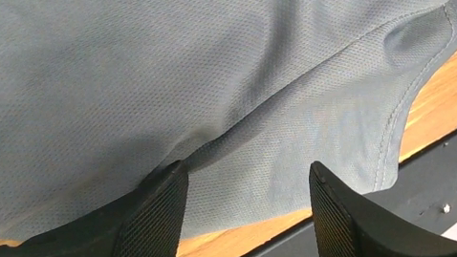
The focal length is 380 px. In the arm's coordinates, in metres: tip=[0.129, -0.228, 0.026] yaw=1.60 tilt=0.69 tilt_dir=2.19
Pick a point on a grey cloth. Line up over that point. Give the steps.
Grey cloth: at (247, 34)
Spot straight below the gripper: (224, 150)
Offset right in the image ≈ 0.012 m
Offset up in the image ≈ 0.050 m
Image right, in the arm's axes = (cos(yaw), sin(yaw)) = (cos(1.60), sin(1.60)) = (-0.029, 1.000)
Image up, in the arm's axes = (-sin(yaw), cos(yaw)) = (-1.000, -0.029)
Move = offset right × image right + offset up × image up = 0.012 × (-0.029, 1.000) + 0.050 × (-1.000, -0.029) = (-0.050, 0.011) m
Target = tip + move = (0.129, -0.228) + (-0.050, 0.011) = (0.079, -0.217) m
Distance to move = √((-0.050)² + 0.011²) = 0.051 m
Lined up before the move (within 0.02 m)? 0.051 ≥ 0.02, so no
